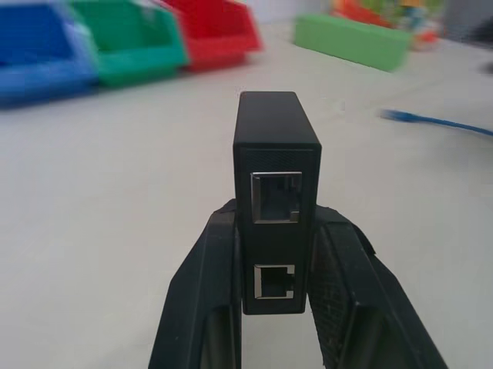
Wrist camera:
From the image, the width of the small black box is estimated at 0.7 inches.
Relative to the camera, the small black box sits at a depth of 2.7 inches.
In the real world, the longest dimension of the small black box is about 2.8 inches.
